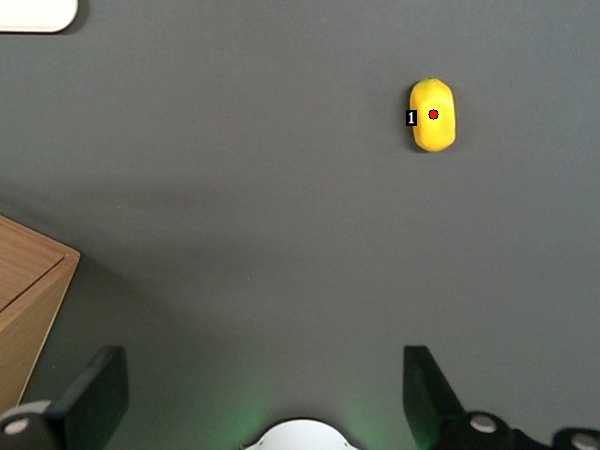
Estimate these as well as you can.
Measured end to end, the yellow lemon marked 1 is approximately eight centimetres.
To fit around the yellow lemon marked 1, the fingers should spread five centimetres.
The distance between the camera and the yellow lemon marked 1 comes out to fifty centimetres.
